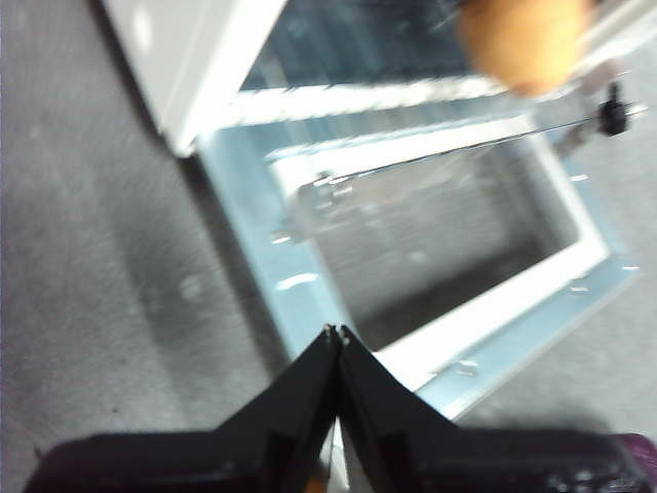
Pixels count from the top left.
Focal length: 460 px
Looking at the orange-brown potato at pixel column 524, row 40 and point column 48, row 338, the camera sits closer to point column 48, row 338.
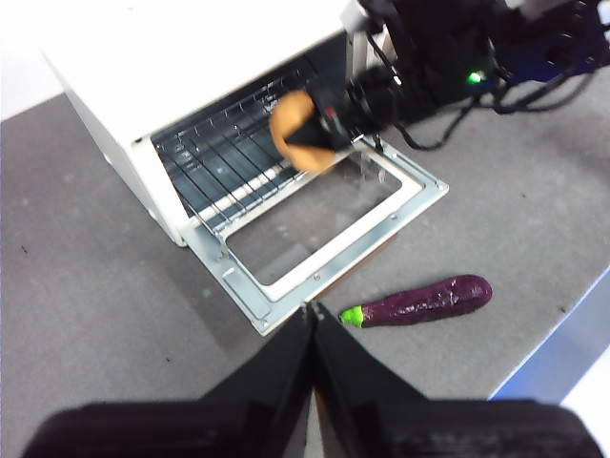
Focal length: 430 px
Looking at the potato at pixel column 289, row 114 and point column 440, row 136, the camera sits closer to the potato at pixel column 289, row 114.
